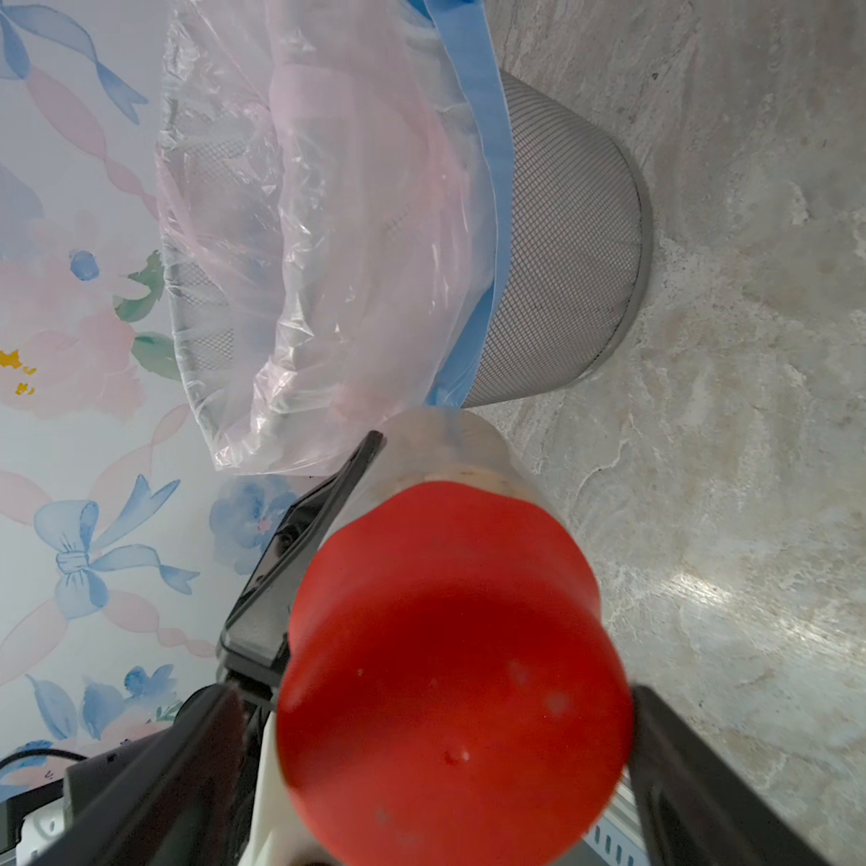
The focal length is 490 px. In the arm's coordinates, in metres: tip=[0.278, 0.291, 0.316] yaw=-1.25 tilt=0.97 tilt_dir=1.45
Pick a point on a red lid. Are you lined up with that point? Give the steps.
Red lid: at (455, 696)
Spot straight below the gripper: (439, 710)
Error right in the image ≈ 0.014 m
Error up in the image ≈ 0.012 m
Image right, in the arm's axes = (cos(yaw), sin(yaw)) = (cos(-1.25), sin(-1.25)) = (0.315, -0.949)
Image up, in the arm's axes = (-sin(yaw), cos(yaw)) = (0.949, 0.315)
Move = error right × image right + error up × image up = 0.014 × (0.315, -0.949) + 0.012 × (0.949, 0.315) = (0.016, -0.010) m
Goal = tip + move = (0.278, 0.291) + (0.016, -0.010) = (0.294, 0.281) m
Length of the move = √(0.016² + (-0.010)²) = 0.019 m
Lined up (within 0.02 m)? 0.019 < 0.02, so yes
